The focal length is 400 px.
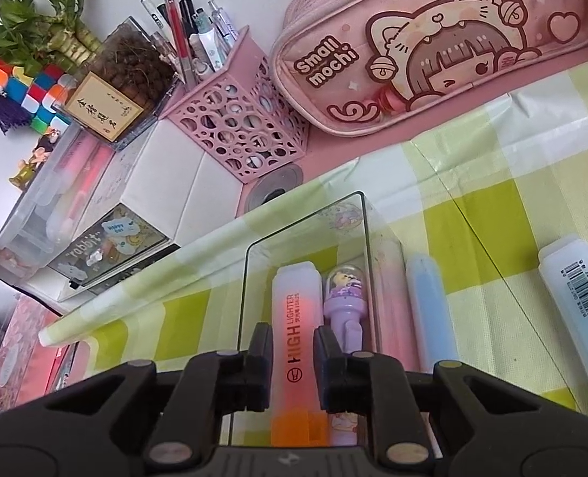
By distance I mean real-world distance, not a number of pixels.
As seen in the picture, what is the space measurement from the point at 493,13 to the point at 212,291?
26.9 cm

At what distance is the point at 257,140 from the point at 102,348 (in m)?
0.254

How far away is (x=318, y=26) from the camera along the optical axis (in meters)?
0.210

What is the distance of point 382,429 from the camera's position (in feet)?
0.211

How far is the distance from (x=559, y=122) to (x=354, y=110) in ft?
0.435

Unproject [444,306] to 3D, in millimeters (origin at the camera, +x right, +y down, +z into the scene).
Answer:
(66, 30, 167)

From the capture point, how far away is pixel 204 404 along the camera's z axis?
0.233ft

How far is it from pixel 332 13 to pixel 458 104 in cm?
9.6

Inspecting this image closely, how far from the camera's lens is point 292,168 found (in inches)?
12.67

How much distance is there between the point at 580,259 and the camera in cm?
12.8

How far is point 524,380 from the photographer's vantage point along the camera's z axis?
0.434ft

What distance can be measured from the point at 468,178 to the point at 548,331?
9.6 cm

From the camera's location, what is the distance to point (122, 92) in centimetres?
27.7

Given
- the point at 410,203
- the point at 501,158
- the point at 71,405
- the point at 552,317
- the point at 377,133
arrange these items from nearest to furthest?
the point at 71,405, the point at 552,317, the point at 501,158, the point at 410,203, the point at 377,133

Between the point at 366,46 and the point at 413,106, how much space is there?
0.053m

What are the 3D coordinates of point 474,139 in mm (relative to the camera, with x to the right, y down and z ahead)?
(100, -55, 203)

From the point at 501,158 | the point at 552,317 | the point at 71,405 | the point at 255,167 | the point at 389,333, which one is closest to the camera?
the point at 71,405

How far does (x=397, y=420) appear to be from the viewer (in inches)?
2.63

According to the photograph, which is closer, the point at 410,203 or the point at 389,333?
the point at 389,333

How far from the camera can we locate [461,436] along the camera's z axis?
6.6 cm

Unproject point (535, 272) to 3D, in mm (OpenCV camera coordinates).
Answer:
(105, 15, 153)

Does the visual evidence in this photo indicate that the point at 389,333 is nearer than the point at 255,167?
Yes

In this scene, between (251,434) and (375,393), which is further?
(251,434)
